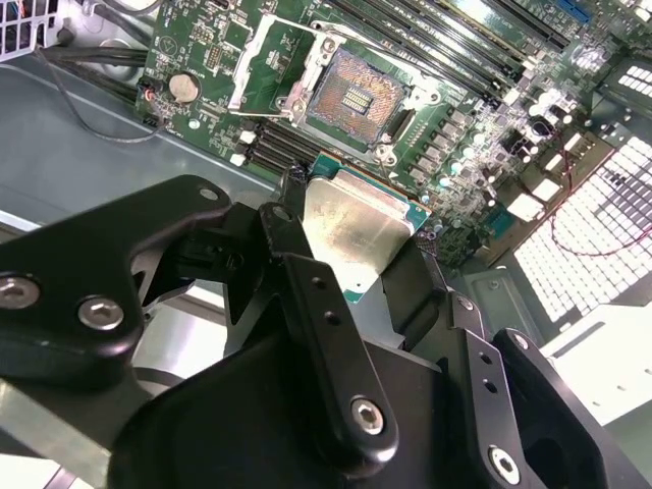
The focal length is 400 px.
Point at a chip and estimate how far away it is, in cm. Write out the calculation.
Position in the image: (357, 99)
Endpoints: (322, 81), (392, 116)
Apparent size = √((392 − 322)² + (116 − 81)²) = 78 px
Real size ≈ 5.7 cm
Depth = focal length × real size / apparent size = 400 × 5.7 / 78 = 29.2 cm
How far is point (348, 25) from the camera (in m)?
0.26
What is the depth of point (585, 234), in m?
0.27
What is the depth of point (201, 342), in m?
0.41
